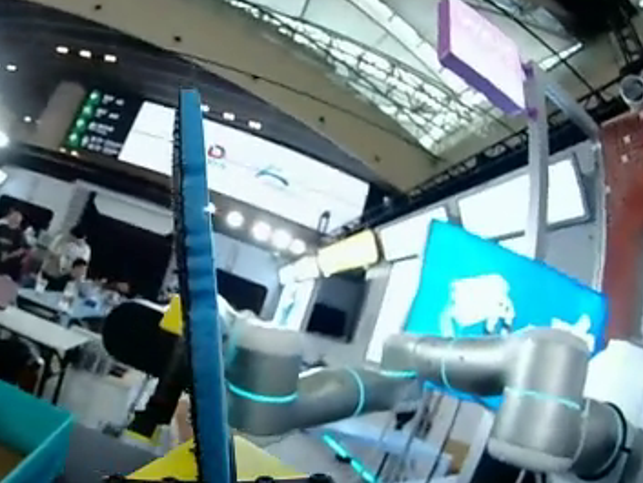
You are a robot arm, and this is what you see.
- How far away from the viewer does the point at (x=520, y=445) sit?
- 38 cm
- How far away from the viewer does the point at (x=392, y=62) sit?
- 555 cm
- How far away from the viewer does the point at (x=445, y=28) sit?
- 199 cm
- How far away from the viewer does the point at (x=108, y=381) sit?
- 213 cm
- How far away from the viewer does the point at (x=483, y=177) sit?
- 507 cm
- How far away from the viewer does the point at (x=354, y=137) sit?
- 646 cm
